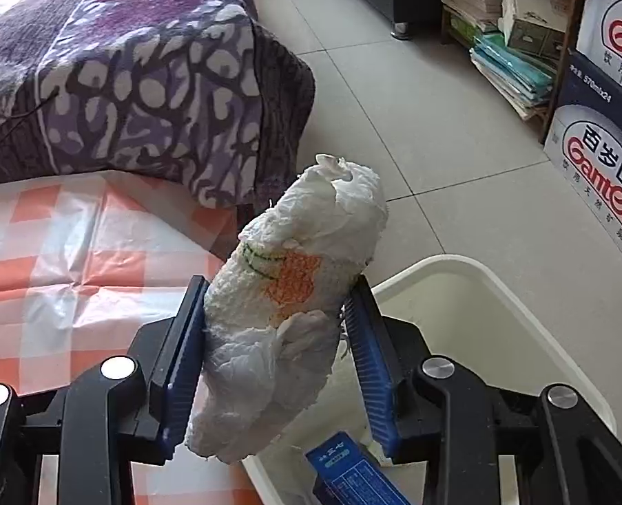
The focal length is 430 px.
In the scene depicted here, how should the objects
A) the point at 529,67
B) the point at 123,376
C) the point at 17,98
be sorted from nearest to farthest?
the point at 123,376, the point at 17,98, the point at 529,67

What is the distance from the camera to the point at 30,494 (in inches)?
2.26

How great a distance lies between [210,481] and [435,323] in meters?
0.24

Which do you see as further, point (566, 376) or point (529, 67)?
point (529, 67)

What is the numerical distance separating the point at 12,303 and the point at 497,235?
0.68 m

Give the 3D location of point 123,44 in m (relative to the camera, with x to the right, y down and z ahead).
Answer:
(-0.223, -0.243, 0.426)

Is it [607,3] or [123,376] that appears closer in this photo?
[123,376]

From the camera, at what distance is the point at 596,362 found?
509 millimetres

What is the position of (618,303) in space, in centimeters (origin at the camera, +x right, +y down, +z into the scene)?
(49.8, 10.5, 55.6)

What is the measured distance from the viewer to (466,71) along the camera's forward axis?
3.199 feet

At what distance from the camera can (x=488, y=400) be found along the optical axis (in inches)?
2.77

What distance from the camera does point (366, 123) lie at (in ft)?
2.84

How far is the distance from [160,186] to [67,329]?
0.826 ft

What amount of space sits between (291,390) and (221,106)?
0.41 m

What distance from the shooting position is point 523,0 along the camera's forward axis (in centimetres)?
67.0

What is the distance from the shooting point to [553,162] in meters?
0.75

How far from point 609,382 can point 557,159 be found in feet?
1.49

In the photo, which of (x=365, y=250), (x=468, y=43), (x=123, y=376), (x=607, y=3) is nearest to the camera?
(x=123, y=376)

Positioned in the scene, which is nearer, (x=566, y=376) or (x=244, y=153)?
(x=566, y=376)

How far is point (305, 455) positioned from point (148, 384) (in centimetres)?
42.6

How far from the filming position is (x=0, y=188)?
420 mm

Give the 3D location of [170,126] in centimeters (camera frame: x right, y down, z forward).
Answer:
(-16.0, -14.1, 45.0)

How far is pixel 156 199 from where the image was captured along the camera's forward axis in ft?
1.59
